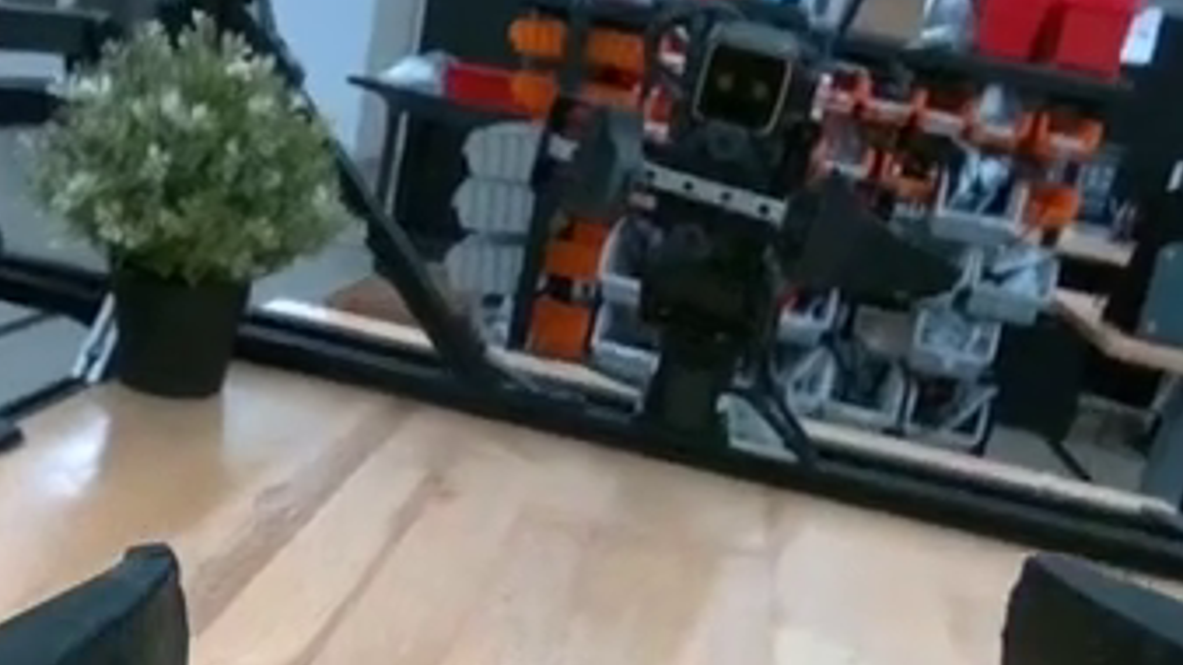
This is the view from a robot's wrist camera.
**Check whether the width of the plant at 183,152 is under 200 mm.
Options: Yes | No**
Yes

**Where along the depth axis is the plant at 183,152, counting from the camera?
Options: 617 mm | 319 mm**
617 mm

